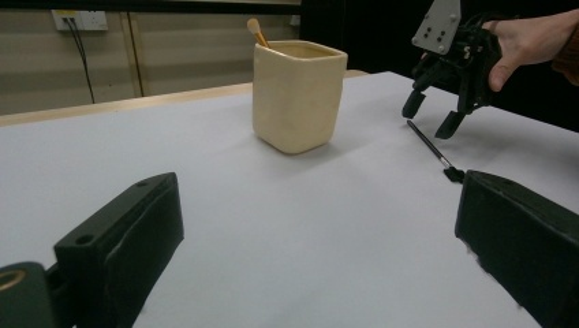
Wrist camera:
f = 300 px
Please provide the camera-relative position of the cream square cup as an (x, y, z) triple in centimeters, using the convention x right, y up, z forward. -> (0.8, 9.3, 28.2)
Assuming the axes x right, y up, z forward, what is the location of the wall socket in centimeters relative to the camera? -> (-77.7, 55.8, 113.7)
